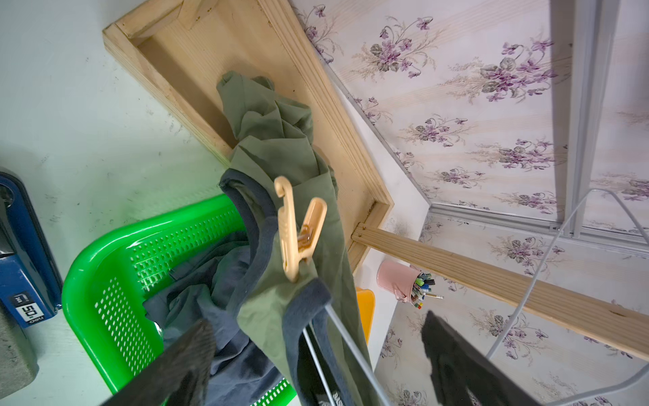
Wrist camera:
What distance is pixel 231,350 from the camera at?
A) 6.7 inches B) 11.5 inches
B
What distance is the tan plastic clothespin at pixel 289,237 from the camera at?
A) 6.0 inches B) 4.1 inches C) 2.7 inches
A
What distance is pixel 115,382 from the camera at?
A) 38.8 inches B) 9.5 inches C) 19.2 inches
B
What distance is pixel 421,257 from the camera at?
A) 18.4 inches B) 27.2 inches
A
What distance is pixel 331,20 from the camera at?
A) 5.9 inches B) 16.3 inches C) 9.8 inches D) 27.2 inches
B
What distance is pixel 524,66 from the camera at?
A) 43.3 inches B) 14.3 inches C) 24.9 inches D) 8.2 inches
B
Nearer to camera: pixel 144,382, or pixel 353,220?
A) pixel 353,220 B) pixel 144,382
B
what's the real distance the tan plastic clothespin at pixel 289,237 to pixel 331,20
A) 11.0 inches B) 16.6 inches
B
